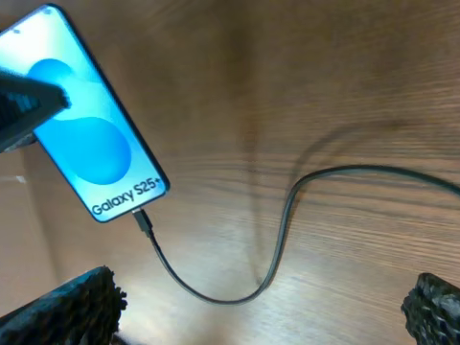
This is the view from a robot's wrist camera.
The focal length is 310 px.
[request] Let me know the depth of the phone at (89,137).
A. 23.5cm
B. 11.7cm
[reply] A. 23.5cm
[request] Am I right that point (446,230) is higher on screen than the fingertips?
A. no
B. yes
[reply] B. yes
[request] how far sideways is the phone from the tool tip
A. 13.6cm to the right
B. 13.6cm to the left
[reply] B. 13.6cm to the left
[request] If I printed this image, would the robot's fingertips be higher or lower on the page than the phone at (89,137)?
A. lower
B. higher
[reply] A. lower
